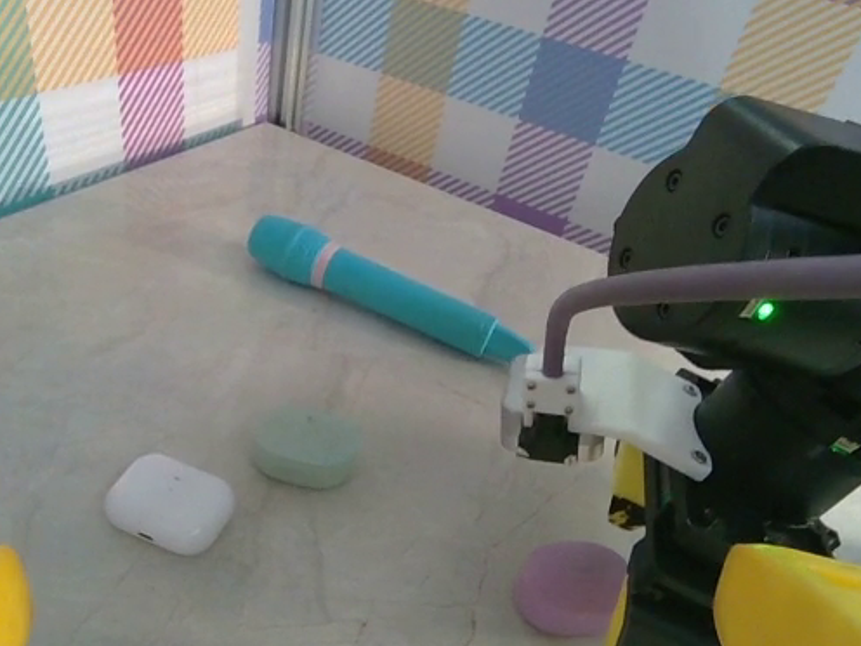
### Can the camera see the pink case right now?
Yes

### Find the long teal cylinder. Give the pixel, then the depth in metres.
(379, 283), 0.507 m

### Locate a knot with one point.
No knot in this image

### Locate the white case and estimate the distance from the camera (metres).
(167, 502), 0.334 m

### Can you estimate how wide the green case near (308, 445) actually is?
About 0.057 m

